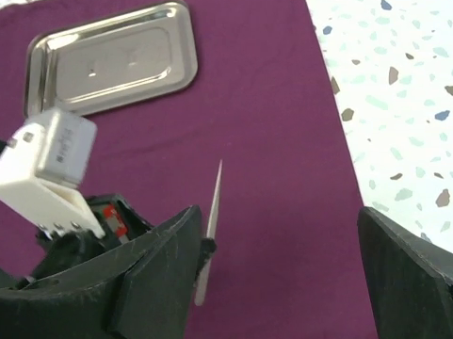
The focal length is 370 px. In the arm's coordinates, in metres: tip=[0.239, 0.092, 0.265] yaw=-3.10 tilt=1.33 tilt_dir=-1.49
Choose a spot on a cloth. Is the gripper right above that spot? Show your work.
Cloth: at (284, 321)
Spot straight below the gripper: (318, 296)
Error right in the picture ~ -0.034 m
Error up in the picture ~ -0.024 m
Picture right, in the arm's axes = (cos(yaw), sin(yaw)) = (cos(-3.10), sin(-3.10)) = (-0.999, -0.042)
Picture up, in the arm's axes = (-sin(yaw), cos(yaw)) = (0.042, -0.999)
Move = error right * picture right + error up * picture up = -0.034 * (-0.999, -0.042) + (-0.024) * (0.042, -0.999) = (0.033, 0.025) m
New position = tip + move = (0.239, 0.092) + (0.033, 0.025) = (0.272, 0.117) m
Length of the move = sqrt(0.033**2 + 0.025**2) = 0.041 m
Lined up (within 0.02 m)? 0.041 >= 0.02, so no
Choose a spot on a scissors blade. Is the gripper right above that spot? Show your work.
Scissors blade: at (213, 217)
Spot straight below the gripper: (318, 296)
Error right in the picture ~ -0.112 m
Error up in the picture ~ 0.083 m
Picture right, in the arm's axes = (cos(yaw), sin(yaw)) = (cos(-3.10), sin(-3.10)) = (-0.999, -0.042)
Picture up, in the arm's axes = (-sin(yaw), cos(yaw)) = (0.042, -0.999)
Move = error right * picture right + error up * picture up = -0.112 * (-0.999, -0.042) + 0.083 * (0.042, -0.999) = (0.115, -0.078) m
New position = tip + move = (0.239, 0.092) + (0.115, -0.078) = (0.354, 0.014) m
Length of the move = sqrt(0.115**2 + (-0.078)**2) = 0.139 m
Lined up (within 0.02 m)? 0.139 >= 0.02, so no
